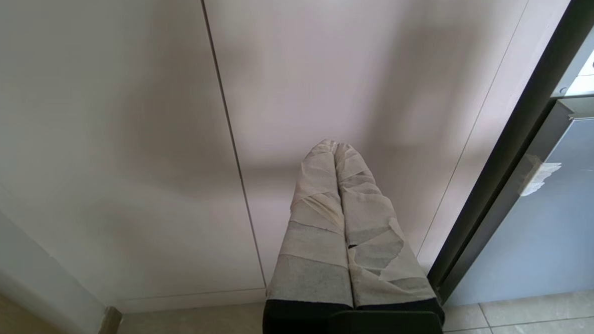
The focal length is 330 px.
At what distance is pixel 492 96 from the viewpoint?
1.920ft

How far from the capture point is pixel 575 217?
2.440 feet

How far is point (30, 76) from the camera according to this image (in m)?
0.469

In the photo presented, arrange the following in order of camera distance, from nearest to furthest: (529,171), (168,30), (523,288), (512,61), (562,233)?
(168,30)
(512,61)
(529,171)
(562,233)
(523,288)

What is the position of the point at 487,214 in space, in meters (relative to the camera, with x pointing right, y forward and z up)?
(0.455, 0.778, -0.114)

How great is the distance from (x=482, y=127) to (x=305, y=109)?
0.354 meters

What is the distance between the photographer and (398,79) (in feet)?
1.773

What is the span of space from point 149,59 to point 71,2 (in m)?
0.103

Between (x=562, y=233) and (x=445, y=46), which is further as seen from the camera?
(x=562, y=233)

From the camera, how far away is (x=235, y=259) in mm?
893

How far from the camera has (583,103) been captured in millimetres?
556

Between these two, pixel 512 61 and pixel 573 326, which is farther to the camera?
pixel 573 326

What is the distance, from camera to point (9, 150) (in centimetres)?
55.2

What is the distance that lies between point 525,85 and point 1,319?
42.80 inches

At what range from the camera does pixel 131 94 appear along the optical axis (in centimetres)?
50.6

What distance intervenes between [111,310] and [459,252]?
1.083m

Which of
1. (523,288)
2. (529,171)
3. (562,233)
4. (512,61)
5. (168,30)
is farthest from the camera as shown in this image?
(523,288)

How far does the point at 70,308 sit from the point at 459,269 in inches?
41.54

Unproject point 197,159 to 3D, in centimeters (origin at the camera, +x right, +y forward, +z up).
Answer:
(-18.8, 61.7, 1.3)

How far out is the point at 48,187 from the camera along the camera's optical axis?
616mm

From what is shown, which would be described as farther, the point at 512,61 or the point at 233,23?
the point at 512,61

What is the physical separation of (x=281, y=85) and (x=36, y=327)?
2.564 ft

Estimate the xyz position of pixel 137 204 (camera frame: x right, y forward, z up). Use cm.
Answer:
(-33.1, 68.2, -7.8)
